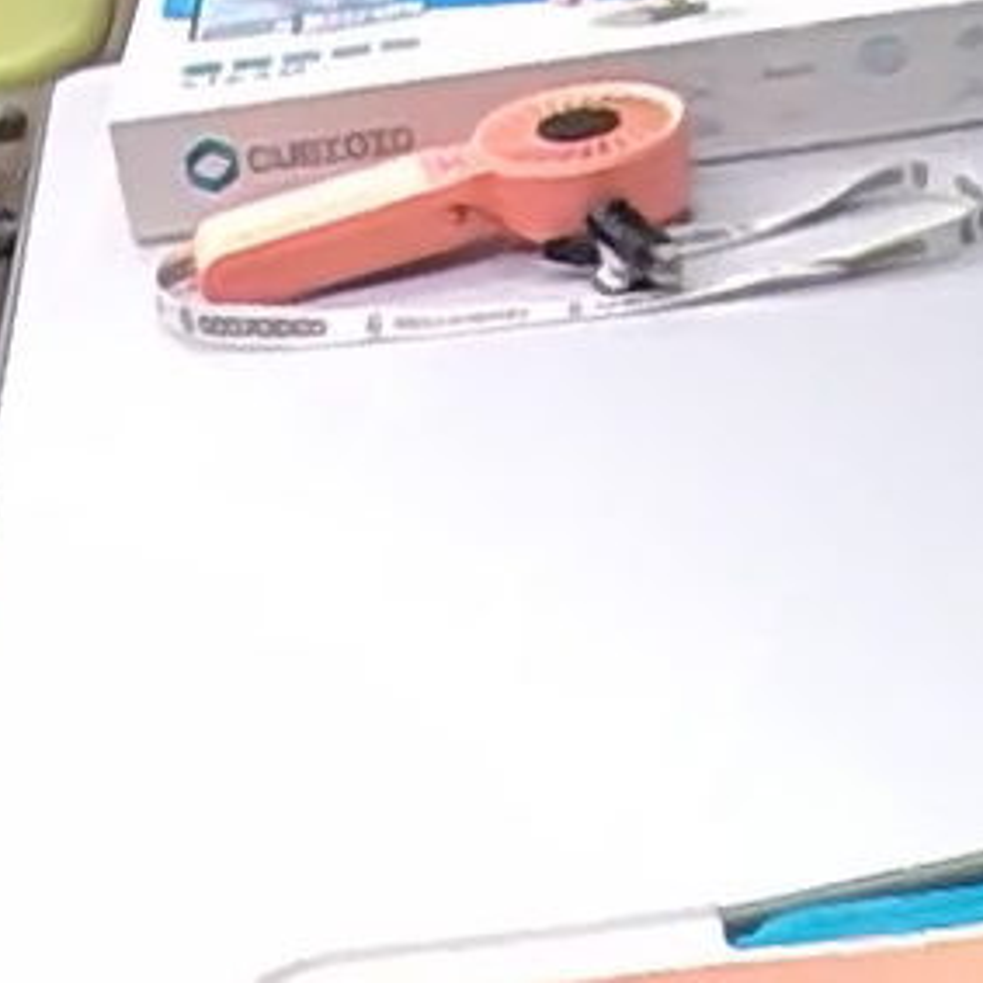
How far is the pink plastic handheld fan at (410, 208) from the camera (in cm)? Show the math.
Opposite edges: (190, 241), (691, 141)
Physical span ~ 19.2 cm
Span in the image = sqrt((691 - 190)**2 + (241 - 141)**2) = 511 px
Focal length ~ 2150 px
Depth = focal length * physical span / span in the image = 2150 * 19.2 / 511 = 80.8 cm
